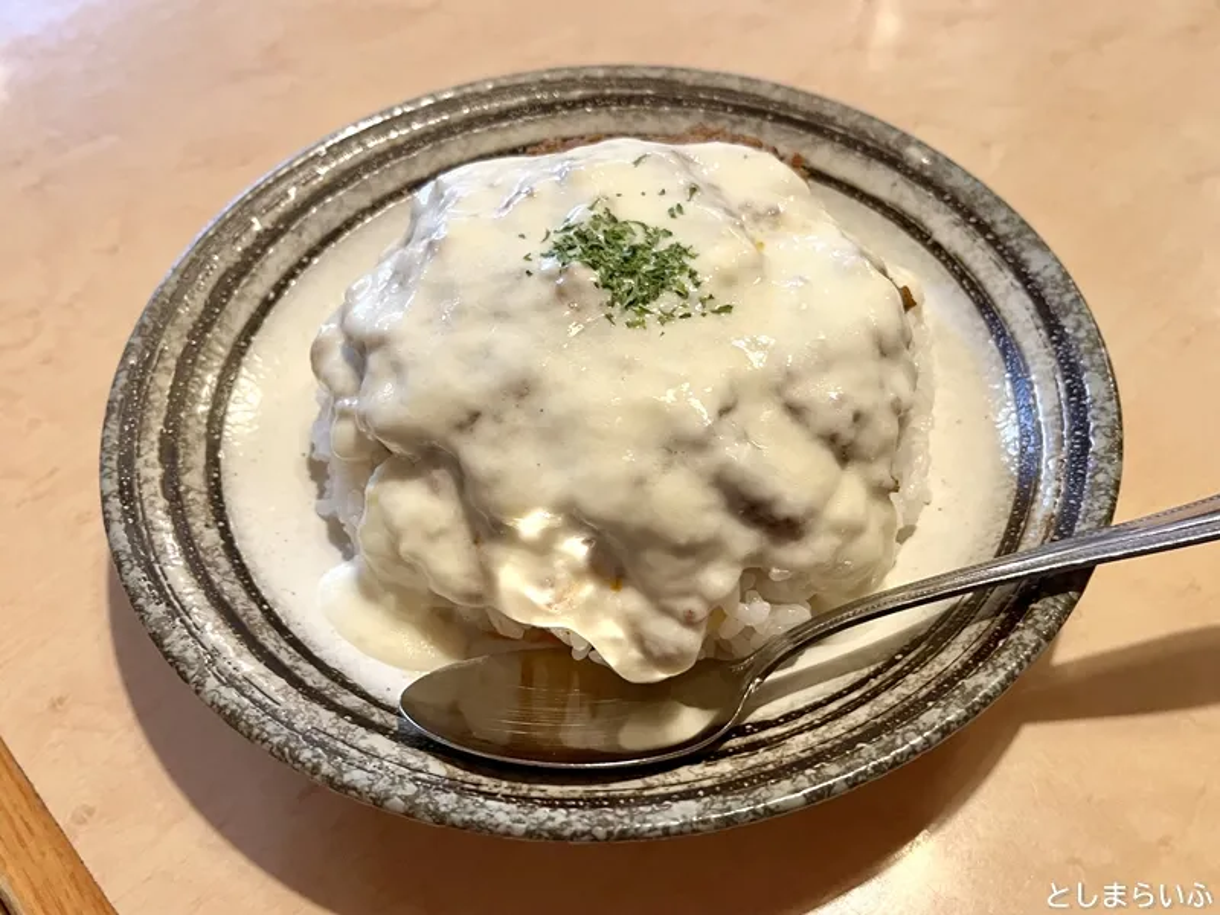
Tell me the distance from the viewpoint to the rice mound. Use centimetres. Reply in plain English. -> The camera is 33.9 cm from the rice mound.
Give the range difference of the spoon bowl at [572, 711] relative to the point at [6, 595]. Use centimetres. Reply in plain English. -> About -5.3 cm.
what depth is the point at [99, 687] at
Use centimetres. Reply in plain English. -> Roughly 36.1 cm.
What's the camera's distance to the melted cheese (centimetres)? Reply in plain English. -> Estimated at 31.8 cm.
